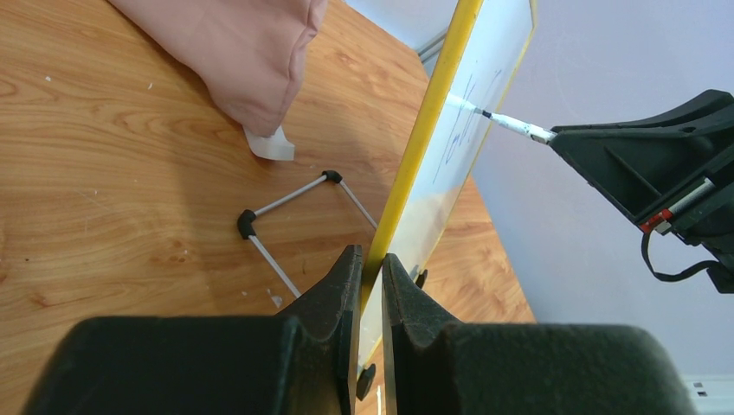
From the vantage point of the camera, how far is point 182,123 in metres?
0.293

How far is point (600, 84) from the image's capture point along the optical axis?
75.8 cm

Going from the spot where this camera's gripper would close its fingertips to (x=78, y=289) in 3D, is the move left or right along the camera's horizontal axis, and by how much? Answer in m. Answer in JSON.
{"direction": "left", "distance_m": 0.158}

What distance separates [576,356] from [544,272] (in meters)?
0.868

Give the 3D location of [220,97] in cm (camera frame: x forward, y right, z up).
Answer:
(31.0, -12.8, 9.5)

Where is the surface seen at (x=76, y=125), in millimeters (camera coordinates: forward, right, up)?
(232, -187, 54)

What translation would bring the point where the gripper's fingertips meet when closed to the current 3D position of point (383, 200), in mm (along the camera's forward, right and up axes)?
(340, 14, 33)

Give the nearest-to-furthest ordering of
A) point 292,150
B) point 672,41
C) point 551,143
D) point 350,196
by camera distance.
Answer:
point 551,143
point 292,150
point 350,196
point 672,41

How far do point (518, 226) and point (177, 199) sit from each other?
29.28 inches

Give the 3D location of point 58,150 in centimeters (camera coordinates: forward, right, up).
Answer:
(21.9, -18.7, 3.6)

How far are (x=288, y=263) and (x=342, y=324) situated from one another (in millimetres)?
254

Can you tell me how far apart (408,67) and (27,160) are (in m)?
0.718

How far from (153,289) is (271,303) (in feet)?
0.283

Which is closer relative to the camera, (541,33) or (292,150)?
(292,150)

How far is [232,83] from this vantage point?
0.996 ft

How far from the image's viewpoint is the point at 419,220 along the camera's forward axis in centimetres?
17.2

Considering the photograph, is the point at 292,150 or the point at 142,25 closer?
the point at 142,25

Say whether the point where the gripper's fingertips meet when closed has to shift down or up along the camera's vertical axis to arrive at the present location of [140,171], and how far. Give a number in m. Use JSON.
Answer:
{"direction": "up", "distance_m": 0.046}

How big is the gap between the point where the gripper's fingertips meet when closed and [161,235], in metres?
0.169

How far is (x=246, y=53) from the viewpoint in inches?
11.84

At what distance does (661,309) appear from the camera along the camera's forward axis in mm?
705

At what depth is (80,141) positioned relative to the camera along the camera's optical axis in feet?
0.753

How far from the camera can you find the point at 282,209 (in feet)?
1.117

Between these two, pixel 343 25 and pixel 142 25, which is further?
pixel 343 25

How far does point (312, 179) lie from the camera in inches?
15.47

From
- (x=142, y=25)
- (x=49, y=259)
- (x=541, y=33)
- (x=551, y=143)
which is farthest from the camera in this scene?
(x=541, y=33)

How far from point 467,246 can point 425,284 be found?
0.629 feet
